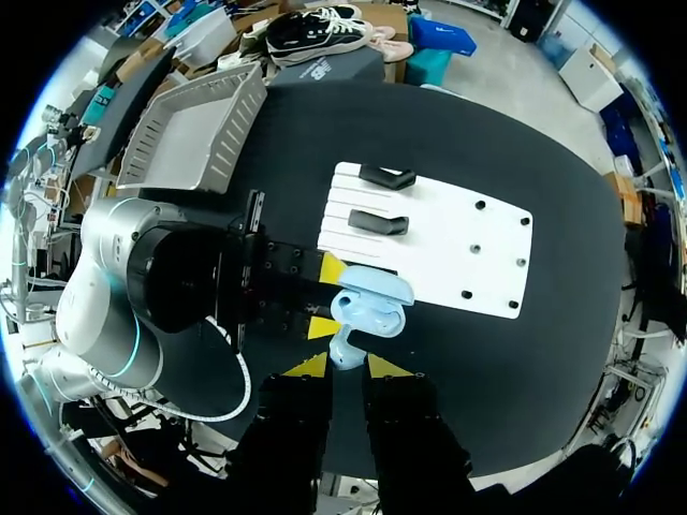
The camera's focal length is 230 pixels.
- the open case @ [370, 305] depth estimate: 0.142 m
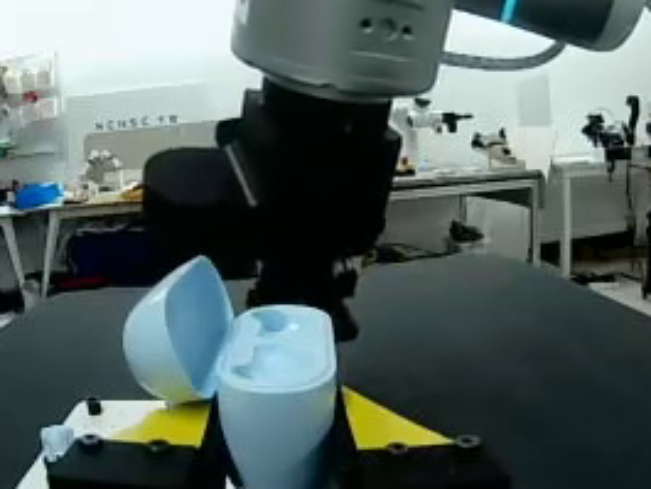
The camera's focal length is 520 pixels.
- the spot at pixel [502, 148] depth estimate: 2.434 m
